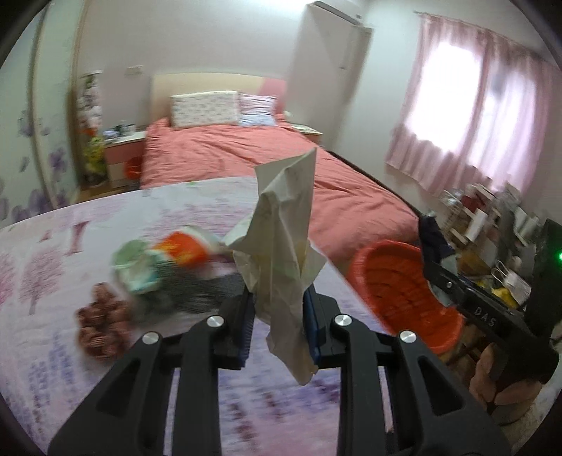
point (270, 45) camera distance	5.6 ft
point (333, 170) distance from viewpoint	4.5 ft
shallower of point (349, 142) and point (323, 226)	Point (323, 226)
